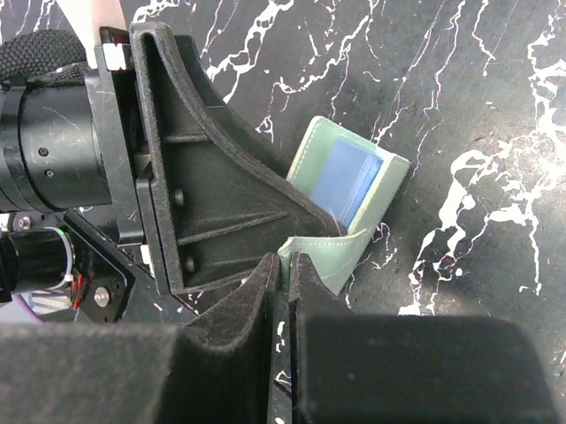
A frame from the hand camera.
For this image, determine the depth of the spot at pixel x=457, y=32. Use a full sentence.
Relative to the camera, the spot at pixel x=457, y=32 sits at a depth of 22.7 centimeters.
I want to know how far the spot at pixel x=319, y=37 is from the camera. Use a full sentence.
The distance from the camera to the spot at pixel x=319, y=37 is 27.3 centimeters.
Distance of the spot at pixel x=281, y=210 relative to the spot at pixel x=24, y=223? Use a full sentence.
In the real scene, the spot at pixel x=24, y=223 and the spot at pixel x=281, y=210 are separated by 40.6 centimeters, point to point.
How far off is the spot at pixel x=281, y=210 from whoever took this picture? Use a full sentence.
The camera sees the spot at pixel x=281, y=210 at a depth of 16.8 centimeters.
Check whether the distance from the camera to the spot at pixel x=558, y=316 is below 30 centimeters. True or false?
true
